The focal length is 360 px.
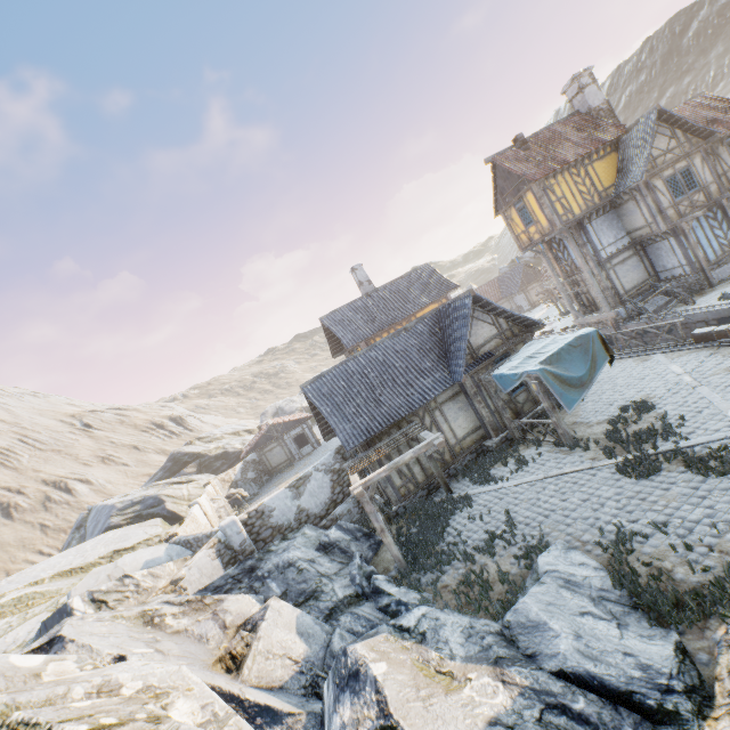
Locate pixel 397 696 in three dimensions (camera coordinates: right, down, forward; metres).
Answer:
(0.45, 4.57, 5.04)

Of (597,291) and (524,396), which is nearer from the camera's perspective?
(524,396)

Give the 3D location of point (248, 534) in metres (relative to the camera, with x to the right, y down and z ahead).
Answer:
(-4.69, 6.80, 14.66)

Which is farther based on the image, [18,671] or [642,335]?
[642,335]

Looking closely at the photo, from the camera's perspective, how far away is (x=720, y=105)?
2216 cm

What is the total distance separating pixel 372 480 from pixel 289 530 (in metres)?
6.81

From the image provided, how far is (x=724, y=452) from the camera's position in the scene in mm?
8531

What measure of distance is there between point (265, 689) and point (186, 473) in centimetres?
4044

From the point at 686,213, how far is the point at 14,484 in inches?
3013

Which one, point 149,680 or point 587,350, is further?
point 587,350

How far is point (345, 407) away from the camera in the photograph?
1507cm

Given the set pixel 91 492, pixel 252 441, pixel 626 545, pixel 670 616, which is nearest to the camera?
pixel 670 616

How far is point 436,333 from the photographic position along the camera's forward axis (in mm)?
17281

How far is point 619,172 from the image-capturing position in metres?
21.3

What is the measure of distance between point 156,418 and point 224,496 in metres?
54.9

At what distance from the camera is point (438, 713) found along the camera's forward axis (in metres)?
4.80

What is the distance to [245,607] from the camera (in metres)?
10.0

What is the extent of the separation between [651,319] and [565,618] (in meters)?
19.6

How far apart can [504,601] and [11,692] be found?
822cm

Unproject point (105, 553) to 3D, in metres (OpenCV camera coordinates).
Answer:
(-14.41, 10.48, 20.27)

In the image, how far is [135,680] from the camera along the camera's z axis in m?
5.29

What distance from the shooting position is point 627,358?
17.0m

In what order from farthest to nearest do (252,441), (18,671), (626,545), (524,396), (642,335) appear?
(252,441), (642,335), (524,396), (626,545), (18,671)
